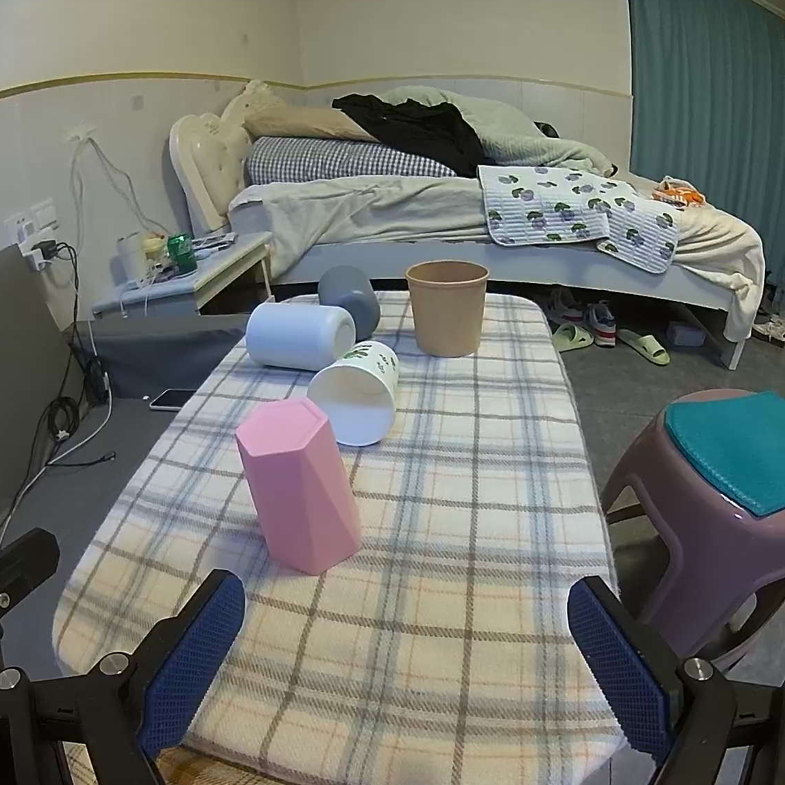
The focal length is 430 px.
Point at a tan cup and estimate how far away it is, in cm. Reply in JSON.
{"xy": [448, 290], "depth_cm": 40.2}
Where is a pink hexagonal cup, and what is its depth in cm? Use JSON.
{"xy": [294, 464], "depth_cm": 21.4}
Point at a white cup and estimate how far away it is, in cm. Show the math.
Position in the image: (356, 390)
Edge pixels: (338, 360), (390, 428)
Span in the image = √((390 − 338)² + (428 − 360)²) = 86 px
Real span ≈ 6.8 cm
Distance from the camera = focal length × real span ÷ span in the image = 430 × 6.8 ÷ 86 = 34.0 cm
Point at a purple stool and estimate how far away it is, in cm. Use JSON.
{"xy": [729, 555], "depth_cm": 34.7}
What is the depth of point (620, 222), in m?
1.098
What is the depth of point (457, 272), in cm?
45.5
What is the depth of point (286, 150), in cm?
128.5
